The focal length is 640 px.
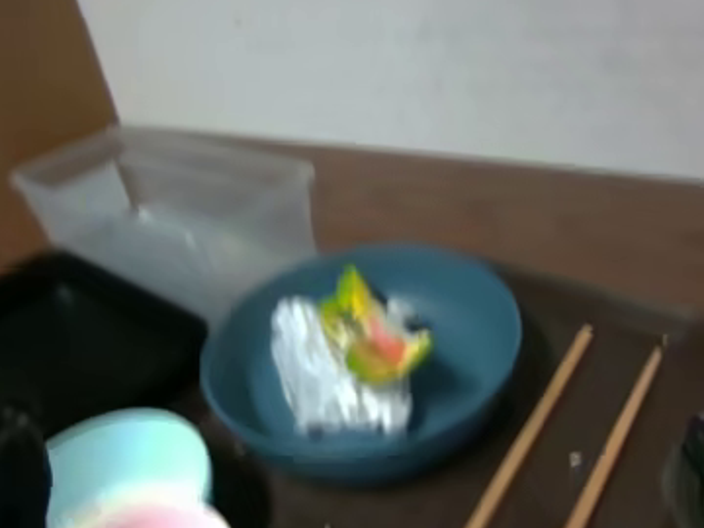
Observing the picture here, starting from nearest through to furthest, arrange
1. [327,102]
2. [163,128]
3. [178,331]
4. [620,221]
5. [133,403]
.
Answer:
[133,403]
[178,331]
[620,221]
[327,102]
[163,128]

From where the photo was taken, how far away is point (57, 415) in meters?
0.454

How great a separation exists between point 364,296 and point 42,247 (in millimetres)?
450

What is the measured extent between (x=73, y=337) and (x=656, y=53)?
22.12 inches

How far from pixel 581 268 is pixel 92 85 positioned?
0.879 meters

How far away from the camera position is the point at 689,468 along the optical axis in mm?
93

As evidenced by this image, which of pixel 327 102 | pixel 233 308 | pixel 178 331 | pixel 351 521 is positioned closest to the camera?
pixel 351 521

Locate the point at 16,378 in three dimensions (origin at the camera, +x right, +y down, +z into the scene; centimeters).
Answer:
(-26.7, 9.1, 50.4)

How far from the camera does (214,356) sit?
415 millimetres

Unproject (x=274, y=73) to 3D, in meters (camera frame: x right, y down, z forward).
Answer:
(-0.102, -0.250, 0.824)

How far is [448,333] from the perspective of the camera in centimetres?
44.4

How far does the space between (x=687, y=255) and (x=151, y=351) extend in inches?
16.74

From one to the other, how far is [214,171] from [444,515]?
387mm

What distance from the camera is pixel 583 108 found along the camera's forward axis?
2.002 ft

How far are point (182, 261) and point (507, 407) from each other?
23.8 centimetres

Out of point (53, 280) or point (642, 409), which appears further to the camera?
point (53, 280)

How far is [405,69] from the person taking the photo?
2.311 feet

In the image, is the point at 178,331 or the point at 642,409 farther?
the point at 178,331

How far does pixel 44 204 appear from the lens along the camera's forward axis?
1.915 feet

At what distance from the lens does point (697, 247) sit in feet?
1.636

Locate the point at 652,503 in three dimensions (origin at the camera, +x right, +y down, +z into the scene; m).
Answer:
(0.149, 0.119, 0.319)

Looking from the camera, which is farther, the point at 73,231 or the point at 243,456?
the point at 73,231

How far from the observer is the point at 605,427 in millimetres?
364
